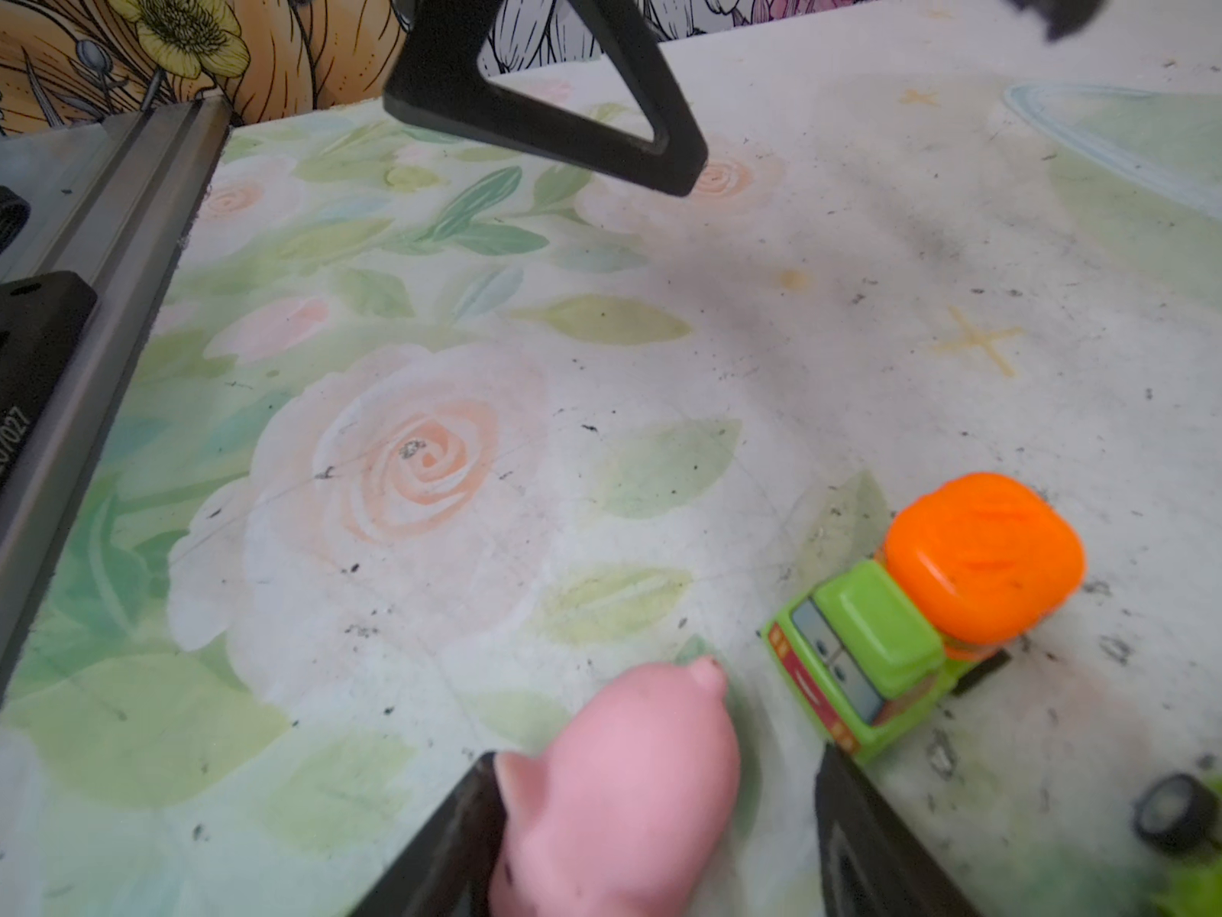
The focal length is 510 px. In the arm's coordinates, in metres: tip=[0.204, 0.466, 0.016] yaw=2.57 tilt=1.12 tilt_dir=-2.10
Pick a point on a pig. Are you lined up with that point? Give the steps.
Pig: at (623, 811)
Spot straight below the gripper: (655, 778)
Offset right in the picture ~ -0.003 m
Offset up in the picture ~ -0.006 m
Picture right, in the arm's axes = (cos(yaw), sin(yaw)) = (cos(2.57), sin(2.57)) = (-0.841, 0.541)
Picture up, in the arm's axes = (-sin(yaw), cos(yaw)) = (-0.541, -0.841)
Move = offset right * picture right + offset up * picture up = -0.003 * (-0.841, 0.541) + (-0.006) * (-0.541, -0.841) = (0.006, 0.003) m
Target = tip + move = (0.204, 0.466) + (0.006, 0.003) = (0.210, 0.469) m
Distance to move = sqrt(0.006**2 + 0.003**2) = 0.007 m
Lined up (within 0.02 m)? 0.007 < 0.02, so yes
